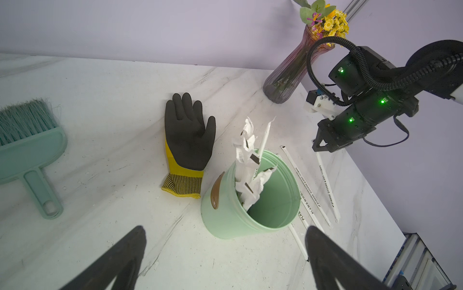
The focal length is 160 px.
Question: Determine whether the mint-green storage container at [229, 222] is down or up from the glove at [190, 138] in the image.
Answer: Down

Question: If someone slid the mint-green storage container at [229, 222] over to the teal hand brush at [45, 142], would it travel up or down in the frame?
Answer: Up

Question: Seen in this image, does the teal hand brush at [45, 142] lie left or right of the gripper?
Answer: Left

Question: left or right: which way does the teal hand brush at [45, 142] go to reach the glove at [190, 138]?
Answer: Right

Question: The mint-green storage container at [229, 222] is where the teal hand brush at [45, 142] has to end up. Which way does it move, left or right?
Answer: Right

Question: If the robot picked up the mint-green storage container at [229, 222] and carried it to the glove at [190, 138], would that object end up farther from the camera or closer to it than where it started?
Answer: Farther

